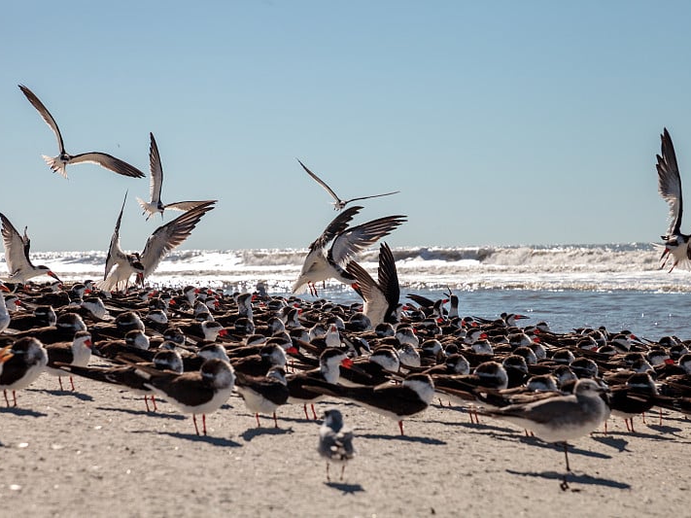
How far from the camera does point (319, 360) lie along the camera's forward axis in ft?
32.4

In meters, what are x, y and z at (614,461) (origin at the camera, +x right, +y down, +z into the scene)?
(2.61, 1.96, 7.65)

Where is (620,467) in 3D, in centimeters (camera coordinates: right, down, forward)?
(258, 196, 738)

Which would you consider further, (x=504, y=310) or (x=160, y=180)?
(x=504, y=310)

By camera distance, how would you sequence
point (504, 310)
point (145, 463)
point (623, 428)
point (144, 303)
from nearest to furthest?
1. point (145, 463)
2. point (623, 428)
3. point (144, 303)
4. point (504, 310)

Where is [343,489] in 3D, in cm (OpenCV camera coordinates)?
(-1, 172, 584)

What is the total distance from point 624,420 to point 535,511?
186 inches

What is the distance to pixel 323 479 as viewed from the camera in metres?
6.06

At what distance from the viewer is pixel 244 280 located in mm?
58155

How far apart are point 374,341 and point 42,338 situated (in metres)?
5.51

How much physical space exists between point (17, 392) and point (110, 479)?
12.4 ft

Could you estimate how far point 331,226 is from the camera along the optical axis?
17122 mm

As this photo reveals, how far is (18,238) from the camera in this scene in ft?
72.4

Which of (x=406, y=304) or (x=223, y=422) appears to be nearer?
(x=223, y=422)

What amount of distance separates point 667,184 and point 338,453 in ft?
48.8

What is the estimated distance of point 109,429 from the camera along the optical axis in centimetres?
719

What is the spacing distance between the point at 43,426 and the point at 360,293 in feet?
33.9

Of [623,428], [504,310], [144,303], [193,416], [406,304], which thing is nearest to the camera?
[193,416]

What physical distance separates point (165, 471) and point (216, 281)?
5236 cm

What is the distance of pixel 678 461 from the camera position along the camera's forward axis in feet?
26.0

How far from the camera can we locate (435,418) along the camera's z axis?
925cm

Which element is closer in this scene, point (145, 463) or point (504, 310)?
point (145, 463)

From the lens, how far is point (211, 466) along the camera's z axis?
6115mm
